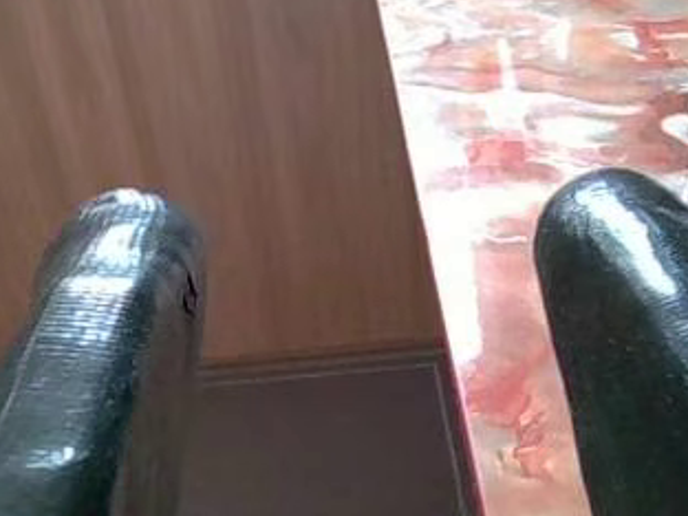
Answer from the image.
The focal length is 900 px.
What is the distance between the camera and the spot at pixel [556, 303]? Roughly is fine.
11 cm

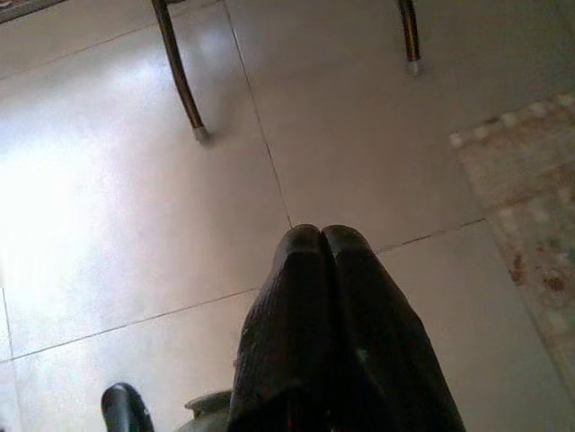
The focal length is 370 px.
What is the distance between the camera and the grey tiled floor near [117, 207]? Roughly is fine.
72 cm

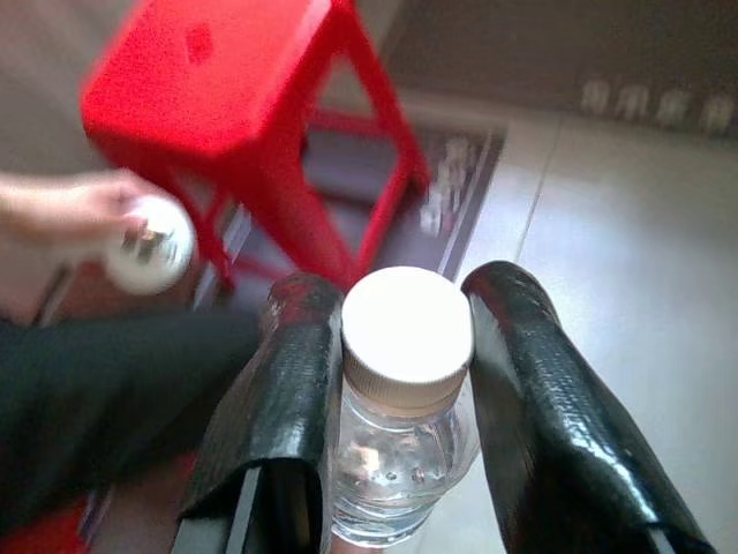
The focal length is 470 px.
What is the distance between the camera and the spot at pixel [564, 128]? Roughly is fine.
90 cm

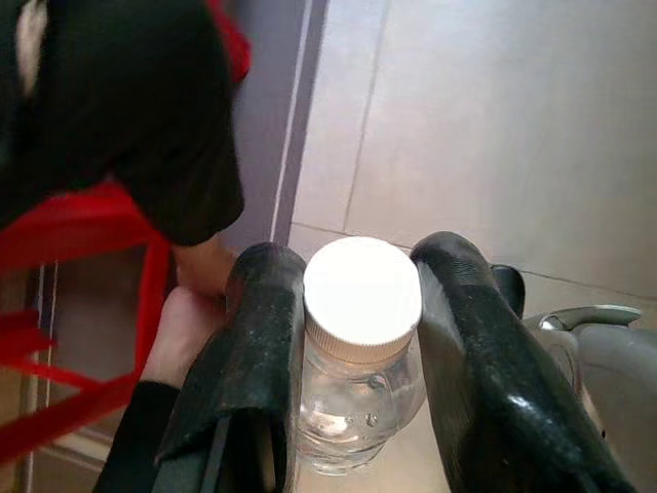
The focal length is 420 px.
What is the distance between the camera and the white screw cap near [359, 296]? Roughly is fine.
9 cm

